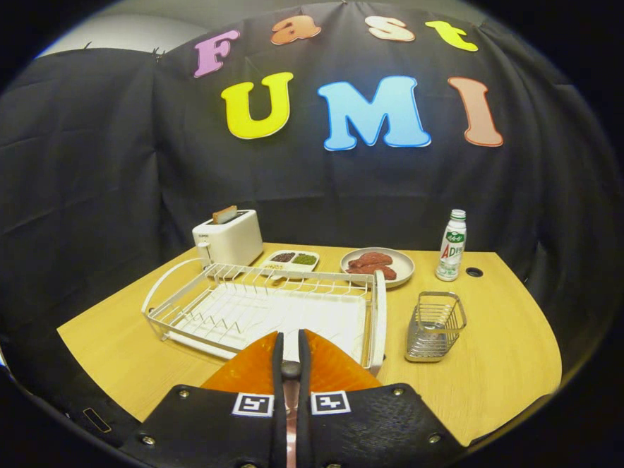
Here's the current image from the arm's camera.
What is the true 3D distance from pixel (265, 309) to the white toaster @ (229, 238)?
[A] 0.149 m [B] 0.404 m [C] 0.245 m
C
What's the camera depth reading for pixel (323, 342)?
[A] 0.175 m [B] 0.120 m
B
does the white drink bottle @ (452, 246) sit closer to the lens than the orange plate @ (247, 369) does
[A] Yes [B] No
B
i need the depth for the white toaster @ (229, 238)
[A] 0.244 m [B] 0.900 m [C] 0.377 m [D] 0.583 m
D
